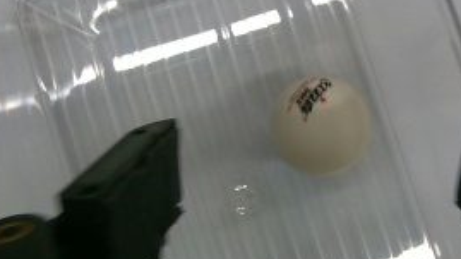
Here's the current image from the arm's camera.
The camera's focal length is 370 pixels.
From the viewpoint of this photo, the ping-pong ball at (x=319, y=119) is 6 inches away.
